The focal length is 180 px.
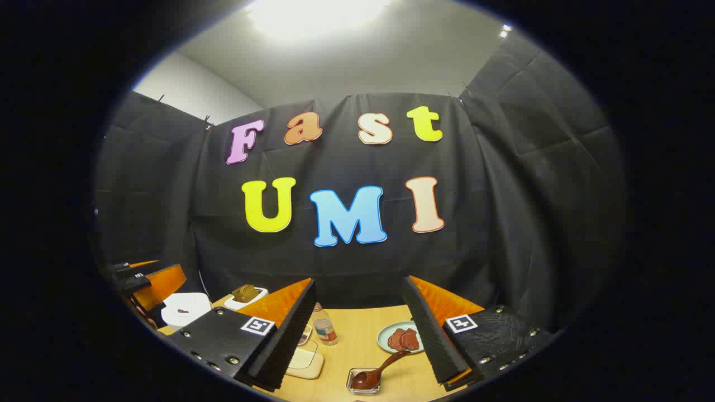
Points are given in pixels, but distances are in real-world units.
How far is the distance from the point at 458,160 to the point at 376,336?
102.0cm

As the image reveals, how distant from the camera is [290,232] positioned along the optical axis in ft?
2.781

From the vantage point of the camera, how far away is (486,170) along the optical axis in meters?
0.803

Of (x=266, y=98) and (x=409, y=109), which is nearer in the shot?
(x=409, y=109)

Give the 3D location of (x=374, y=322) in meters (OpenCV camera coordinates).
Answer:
(0.061, 0.524, 0.560)

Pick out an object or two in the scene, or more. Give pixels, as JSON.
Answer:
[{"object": "rice cooker", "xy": [185, 308]}]

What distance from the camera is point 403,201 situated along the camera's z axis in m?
0.852

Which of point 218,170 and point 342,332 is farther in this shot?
point 218,170

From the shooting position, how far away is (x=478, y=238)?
2.479 feet

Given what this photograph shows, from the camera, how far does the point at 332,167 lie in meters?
0.894

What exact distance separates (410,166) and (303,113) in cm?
74.0

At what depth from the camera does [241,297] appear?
0.483 meters

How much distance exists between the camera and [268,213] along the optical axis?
0.856 m

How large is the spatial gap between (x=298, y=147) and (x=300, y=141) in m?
0.040

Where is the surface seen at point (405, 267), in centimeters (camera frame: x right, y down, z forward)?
(22.3, 34.0, 79.3)

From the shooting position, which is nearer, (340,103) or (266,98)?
(340,103)

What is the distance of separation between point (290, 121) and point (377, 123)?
525mm

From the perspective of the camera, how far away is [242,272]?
80.0 centimetres
